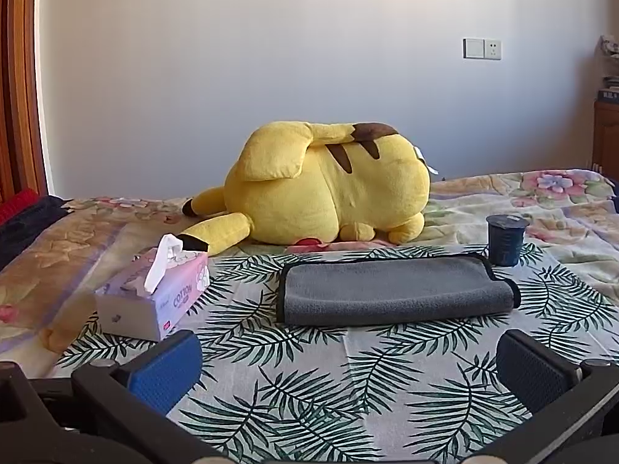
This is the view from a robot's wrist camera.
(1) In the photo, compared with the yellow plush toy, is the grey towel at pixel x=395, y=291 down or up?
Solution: Down.
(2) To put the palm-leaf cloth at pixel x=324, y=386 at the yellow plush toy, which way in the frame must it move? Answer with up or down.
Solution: Up.
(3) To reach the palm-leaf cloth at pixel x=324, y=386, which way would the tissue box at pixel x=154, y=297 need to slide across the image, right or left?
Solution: Right.
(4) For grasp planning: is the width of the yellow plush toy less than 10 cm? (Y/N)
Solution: N.
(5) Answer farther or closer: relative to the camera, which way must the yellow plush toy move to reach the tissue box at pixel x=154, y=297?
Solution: Closer.
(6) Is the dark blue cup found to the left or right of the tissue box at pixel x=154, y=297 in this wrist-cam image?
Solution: Right.
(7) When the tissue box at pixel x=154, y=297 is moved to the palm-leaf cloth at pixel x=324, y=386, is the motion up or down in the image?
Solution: Down.
